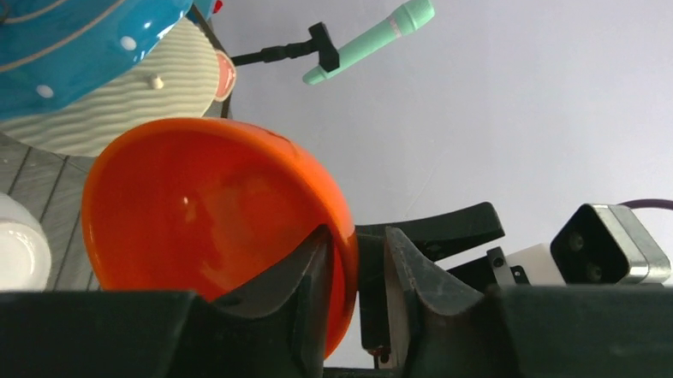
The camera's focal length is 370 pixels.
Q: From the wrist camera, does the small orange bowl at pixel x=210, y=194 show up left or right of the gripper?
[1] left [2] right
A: [1]
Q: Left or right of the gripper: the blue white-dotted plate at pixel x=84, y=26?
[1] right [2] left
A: [2]
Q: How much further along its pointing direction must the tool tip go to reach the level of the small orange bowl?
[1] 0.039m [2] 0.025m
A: [2]
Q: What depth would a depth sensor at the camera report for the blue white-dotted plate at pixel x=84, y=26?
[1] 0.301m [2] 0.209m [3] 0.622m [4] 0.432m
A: [2]
